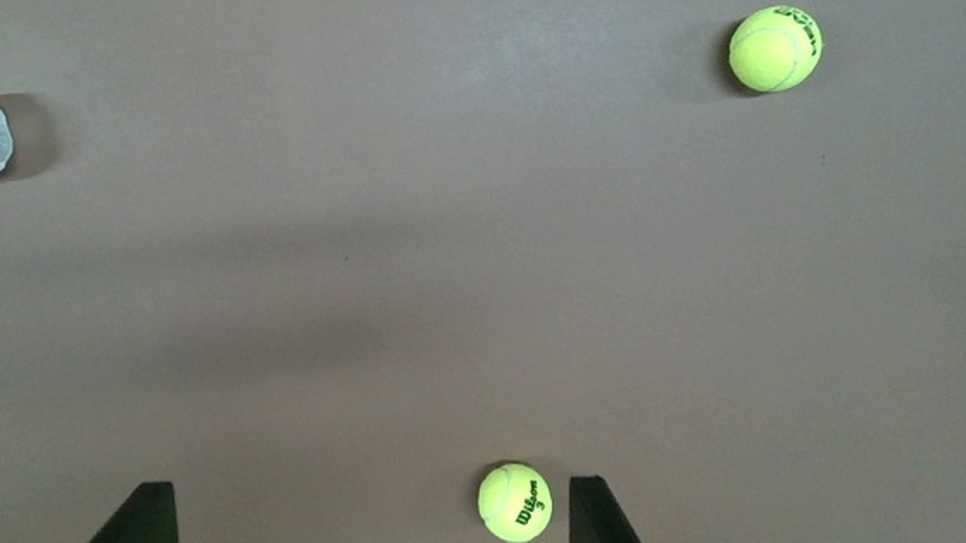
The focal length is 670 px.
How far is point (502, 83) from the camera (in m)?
0.58
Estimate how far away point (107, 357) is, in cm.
64.1
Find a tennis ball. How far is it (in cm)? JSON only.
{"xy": [777, 45], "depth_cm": 51.8}
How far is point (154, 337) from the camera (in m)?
0.64
